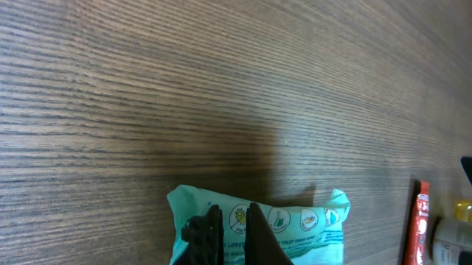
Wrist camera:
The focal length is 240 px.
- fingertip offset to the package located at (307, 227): Right 39 millimeters, down 29 millimeters and forward 22 millimeters.
